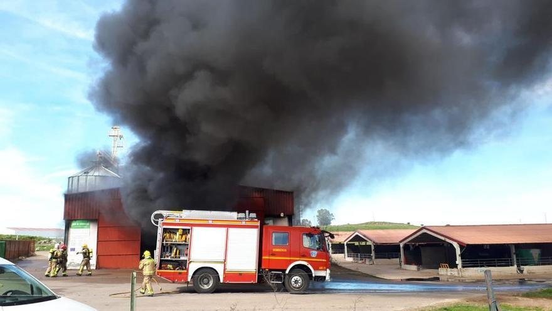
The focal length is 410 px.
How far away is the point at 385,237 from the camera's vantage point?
38.0 metres

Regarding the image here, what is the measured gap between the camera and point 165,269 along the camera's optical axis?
1241 cm

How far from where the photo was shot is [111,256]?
21344 millimetres

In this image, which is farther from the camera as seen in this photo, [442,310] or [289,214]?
[289,214]

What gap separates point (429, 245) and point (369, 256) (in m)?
6.64

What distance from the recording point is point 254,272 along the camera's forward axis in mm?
12609

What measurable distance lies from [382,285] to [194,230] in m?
8.12

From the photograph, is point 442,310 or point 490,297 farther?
point 442,310

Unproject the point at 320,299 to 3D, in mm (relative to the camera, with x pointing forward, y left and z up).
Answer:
(10805, -1175, -3818)

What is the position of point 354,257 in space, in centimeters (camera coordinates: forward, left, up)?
(4141, -802, -1041)

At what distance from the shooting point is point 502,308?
29.6 ft

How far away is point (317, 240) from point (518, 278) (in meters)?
17.3

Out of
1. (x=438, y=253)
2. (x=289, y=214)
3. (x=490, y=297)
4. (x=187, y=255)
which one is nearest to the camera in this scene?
(x=490, y=297)

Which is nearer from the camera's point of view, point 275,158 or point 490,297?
point 490,297

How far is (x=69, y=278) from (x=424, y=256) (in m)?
23.4

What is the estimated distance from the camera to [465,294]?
39.5ft

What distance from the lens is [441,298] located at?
10.9m

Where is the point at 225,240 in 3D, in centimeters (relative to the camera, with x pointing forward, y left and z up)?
(1269, 158, -264)

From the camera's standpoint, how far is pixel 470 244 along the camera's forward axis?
24844 mm

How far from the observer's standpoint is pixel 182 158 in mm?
19312

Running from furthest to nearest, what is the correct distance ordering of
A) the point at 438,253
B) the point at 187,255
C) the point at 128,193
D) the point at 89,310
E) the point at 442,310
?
the point at 438,253 → the point at 128,193 → the point at 187,255 → the point at 442,310 → the point at 89,310

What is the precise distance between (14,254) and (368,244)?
34.7 meters

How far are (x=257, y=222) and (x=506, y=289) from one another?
10541 millimetres
